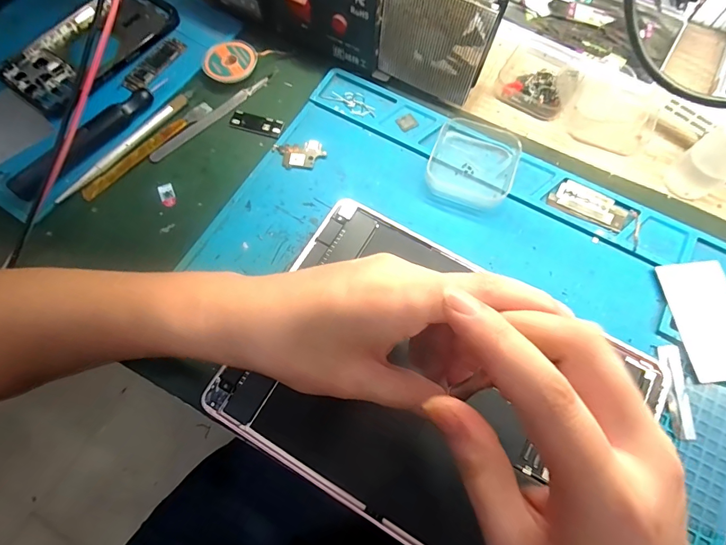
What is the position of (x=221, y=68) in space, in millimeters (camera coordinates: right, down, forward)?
(-118, -169, 331)

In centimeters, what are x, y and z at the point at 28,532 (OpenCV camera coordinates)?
(-75.8, 58.8, 87.1)

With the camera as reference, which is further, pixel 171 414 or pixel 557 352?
pixel 171 414

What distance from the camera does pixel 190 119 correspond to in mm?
328

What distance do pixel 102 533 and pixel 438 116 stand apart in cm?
116.6

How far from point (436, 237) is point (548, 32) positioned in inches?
9.41

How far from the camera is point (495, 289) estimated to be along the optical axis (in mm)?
170

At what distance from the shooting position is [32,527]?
2.876 ft

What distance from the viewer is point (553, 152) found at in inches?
12.81

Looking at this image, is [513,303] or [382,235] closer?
[513,303]

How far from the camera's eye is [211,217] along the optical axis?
0.966 ft

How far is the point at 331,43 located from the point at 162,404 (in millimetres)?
993

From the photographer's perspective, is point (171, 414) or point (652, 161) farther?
point (171, 414)

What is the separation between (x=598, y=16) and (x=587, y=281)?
0.262 metres

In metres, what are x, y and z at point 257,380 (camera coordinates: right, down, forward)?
(-0.068, 0.069, 0.251)

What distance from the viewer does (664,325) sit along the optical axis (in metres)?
0.267

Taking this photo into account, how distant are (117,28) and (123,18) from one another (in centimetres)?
1.5

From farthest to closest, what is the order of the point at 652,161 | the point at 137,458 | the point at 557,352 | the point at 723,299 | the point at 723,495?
the point at 137,458 > the point at 652,161 > the point at 723,299 > the point at 723,495 > the point at 557,352

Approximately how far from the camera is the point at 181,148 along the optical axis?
0.321 meters

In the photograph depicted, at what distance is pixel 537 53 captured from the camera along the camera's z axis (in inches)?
14.07

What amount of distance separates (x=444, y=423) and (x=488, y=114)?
277 millimetres

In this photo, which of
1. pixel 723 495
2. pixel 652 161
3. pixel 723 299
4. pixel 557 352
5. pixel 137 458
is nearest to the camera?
pixel 557 352

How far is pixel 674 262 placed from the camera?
284 millimetres
